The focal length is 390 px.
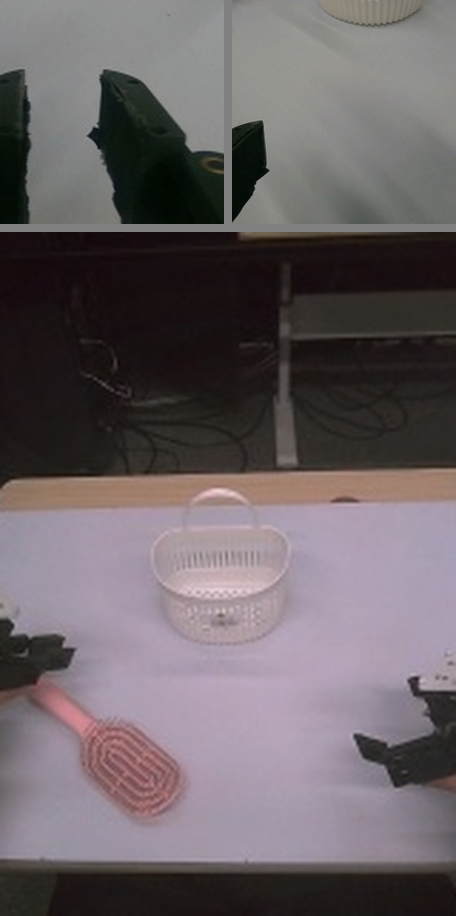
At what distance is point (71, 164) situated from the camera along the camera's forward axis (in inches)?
6.35

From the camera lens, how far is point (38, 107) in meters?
0.168

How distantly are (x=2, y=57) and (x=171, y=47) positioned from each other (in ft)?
0.280

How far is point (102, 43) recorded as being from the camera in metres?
0.193

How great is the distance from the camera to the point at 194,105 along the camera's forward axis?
0.190 meters

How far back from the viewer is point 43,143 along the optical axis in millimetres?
162

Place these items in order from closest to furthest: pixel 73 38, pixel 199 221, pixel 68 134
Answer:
pixel 199 221, pixel 68 134, pixel 73 38

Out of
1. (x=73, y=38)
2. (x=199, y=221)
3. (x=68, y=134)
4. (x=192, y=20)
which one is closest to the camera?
(x=199, y=221)

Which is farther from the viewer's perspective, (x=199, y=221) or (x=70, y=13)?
(x=70, y=13)

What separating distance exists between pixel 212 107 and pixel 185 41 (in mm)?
38

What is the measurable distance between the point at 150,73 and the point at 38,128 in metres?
0.062

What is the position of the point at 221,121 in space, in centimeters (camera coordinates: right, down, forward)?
(4.8, 0.4, 18.9)

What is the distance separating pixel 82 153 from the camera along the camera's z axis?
16.5 centimetres

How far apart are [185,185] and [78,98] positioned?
0.347 feet

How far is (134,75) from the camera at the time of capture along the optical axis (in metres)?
0.189

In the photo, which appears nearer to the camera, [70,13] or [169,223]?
[169,223]

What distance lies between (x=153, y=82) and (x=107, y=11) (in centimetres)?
4.6

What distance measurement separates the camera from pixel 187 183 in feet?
0.247

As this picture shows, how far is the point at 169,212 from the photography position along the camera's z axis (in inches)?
3.34

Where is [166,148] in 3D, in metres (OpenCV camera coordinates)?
(0.010, 0.007, 0.081)

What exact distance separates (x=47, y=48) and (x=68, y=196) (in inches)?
2.79

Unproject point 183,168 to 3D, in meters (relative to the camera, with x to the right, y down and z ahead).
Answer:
(0.013, 0.010, 0.078)

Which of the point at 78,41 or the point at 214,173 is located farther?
the point at 78,41
